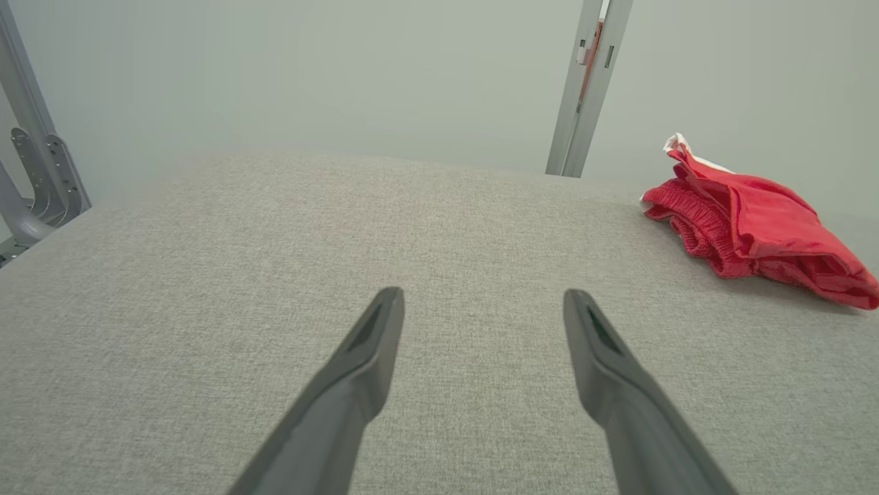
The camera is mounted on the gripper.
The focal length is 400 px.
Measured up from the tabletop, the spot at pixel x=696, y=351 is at 0.0 centimetres.
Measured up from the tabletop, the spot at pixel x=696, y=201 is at 3.5 centimetres.
